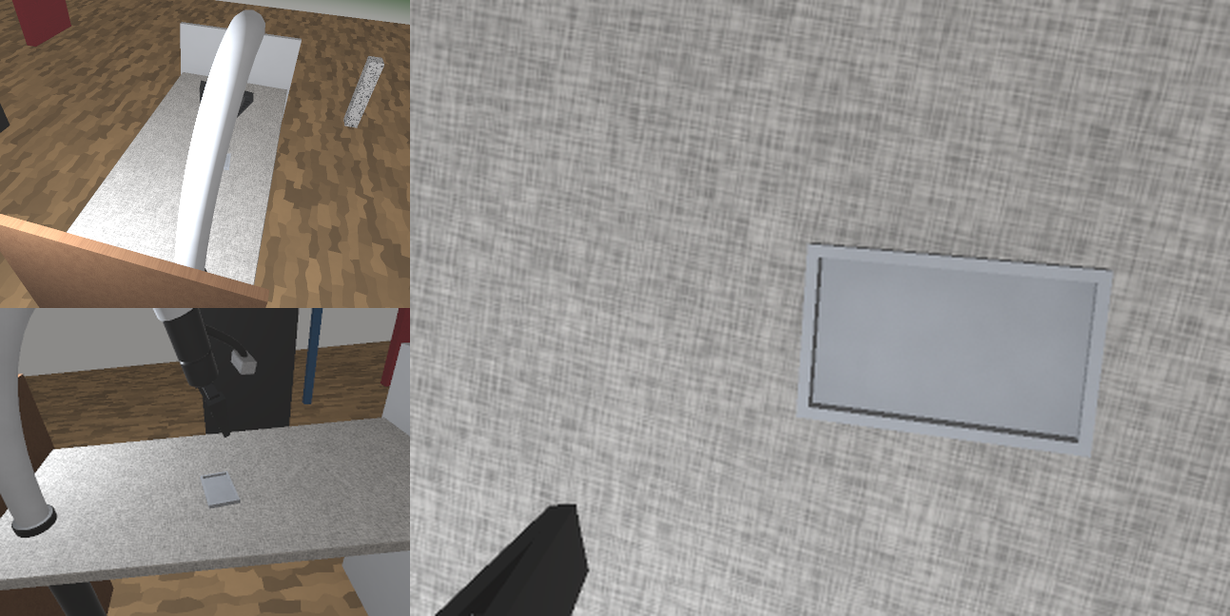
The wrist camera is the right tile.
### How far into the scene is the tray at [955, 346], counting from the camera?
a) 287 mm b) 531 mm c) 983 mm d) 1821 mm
a

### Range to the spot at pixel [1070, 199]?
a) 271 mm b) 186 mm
a

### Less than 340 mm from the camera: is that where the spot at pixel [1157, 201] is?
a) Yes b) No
a

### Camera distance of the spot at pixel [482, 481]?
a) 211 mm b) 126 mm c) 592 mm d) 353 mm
d

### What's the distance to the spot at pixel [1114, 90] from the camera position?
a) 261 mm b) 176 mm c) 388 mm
a

